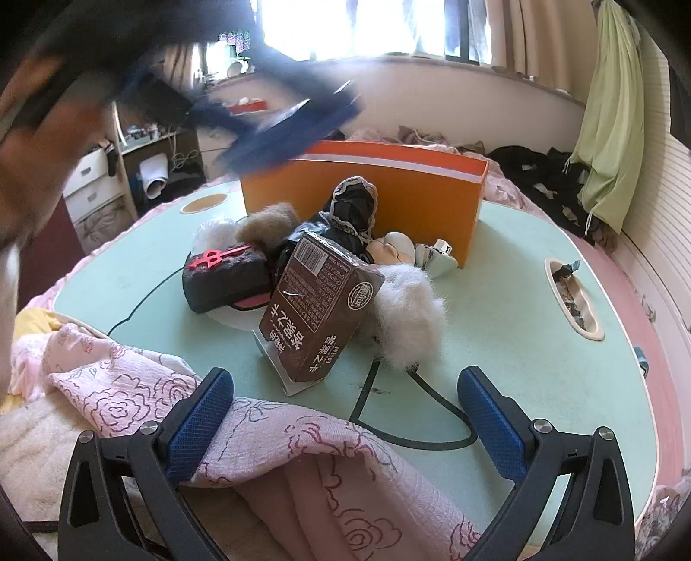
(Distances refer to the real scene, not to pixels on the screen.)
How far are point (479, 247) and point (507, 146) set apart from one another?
1167mm

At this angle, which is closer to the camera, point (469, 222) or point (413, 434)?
point (413, 434)

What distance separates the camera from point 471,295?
19.2 cm

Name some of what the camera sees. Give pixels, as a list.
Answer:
- red emblem (212, 257)
- pink flower-print cloth (276, 452)

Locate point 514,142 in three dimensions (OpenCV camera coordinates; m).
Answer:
(0.826, -0.724, 0.922)

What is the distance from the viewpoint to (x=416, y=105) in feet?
3.444

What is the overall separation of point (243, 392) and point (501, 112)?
1415mm

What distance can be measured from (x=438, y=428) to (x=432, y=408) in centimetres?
1.2

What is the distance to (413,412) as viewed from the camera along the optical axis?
118mm

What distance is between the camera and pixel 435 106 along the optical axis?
3.320 ft

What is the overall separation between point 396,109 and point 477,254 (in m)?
1.254

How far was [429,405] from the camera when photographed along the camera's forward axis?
0.396ft

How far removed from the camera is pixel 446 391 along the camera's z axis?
0.126 m

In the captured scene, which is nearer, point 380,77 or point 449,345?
point 449,345

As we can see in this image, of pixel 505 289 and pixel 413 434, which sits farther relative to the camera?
pixel 505 289

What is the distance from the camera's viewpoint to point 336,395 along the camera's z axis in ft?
0.428

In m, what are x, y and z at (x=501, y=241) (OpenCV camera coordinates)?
(0.187, -0.061, 0.267)

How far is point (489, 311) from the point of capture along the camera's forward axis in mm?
176
